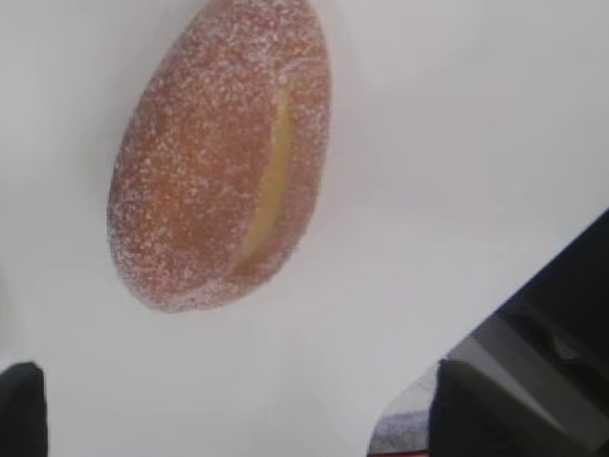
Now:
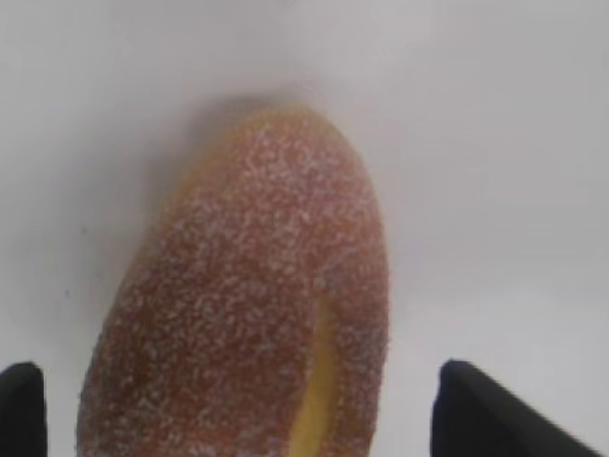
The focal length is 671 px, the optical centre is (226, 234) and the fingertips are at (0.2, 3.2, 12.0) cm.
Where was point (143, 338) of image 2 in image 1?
[162, 104]
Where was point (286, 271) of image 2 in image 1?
[260, 65]
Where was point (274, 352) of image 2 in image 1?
[250, 114]
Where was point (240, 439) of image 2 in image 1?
[226, 175]
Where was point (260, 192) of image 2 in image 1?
[245, 13]
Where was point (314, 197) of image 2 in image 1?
[280, 24]
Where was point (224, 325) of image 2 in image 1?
[218, 92]
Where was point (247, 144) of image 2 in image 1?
out of view
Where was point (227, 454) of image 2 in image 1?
[217, 187]
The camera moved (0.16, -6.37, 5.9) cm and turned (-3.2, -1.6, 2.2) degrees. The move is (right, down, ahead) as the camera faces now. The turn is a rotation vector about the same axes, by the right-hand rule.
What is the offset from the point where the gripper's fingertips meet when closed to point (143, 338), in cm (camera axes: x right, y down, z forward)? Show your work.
In image 1: (162, 104)
Lens distortion: small
Corrected for the turn = (162, 104) rotated by (3.2, 1.6, -2.2) degrees = (174, 67)
Parallax in y = 67 - 338 = -271 px
Pixels from centre = 67 - 234 = -167 px
Depth = (focal length · move down - pixels from centre · move ahead) / parallax = (671 · (-6.37) - (-167) · 5.9) / (-271) = (-4274.27 - (-985.3)) / (-271) = -3288.97 / (-271) = 12.1 cm
Right of the camera = (x - centre x) · depth / focal length = (143 - 226) · 12.1 / 671 = -1.5 cm
Down from the camera = (y - centre y) · depth / focal length = (338 - 234) · 12.1 / 671 = 1.9 cm
From the fingertips = (right, down, depth) - fingertips = (-1.5, 1.9, 12.1) - (0.2, 3.2, 12.0) = (-1.7, -1.3, 0.1) cm
Between the fingers? maybe
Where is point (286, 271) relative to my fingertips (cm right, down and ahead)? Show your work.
In image 1: (260, 65)
Lens distortion: small
Corrected for the turn = (260, 65) rotated by (3.2, 1.6, -2.2) degrees = (272, 23)
Parallax in y = 23 - 271 = -248 px
Pixels from centre = 23 - 234 = -211 px
Depth = (focal length · move down - pixels from centre · move ahead) / parallax = (671 · (-6.37) - (-211) · 5.9) / (-248) = (-4274.27 - (-1244.9)) / (-248) = -3029.37 / (-248) = 12.2 cm
Right of the camera = (x - centre x) · depth / focal length = (286 - 226) · 12.2 / 671 = 1.1 cm
Down from the camera = (y - centre y) · depth / focal length = (271 - 234) · 12.2 / 671 = 0.7 cm
From the fingertips = (right, down, depth) - fingertips = (1.1, 0.7, 12.2) - (0.2, 3.2, 12.0) = (0.9, -2.5, 0.2) cm
Between the fingers? no
